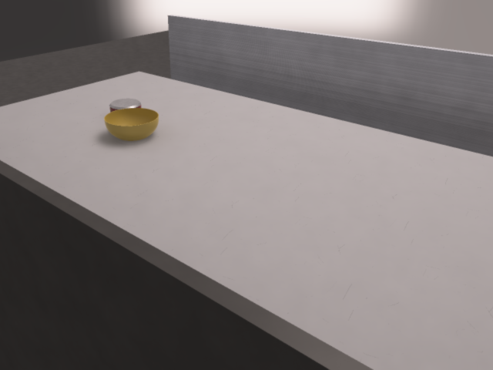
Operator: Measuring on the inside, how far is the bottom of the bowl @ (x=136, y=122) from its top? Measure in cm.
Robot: 4
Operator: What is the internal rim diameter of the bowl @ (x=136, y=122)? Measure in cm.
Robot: 13
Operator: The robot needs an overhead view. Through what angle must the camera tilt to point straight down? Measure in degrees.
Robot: 62
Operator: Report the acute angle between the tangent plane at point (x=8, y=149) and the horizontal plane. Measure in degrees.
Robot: 0
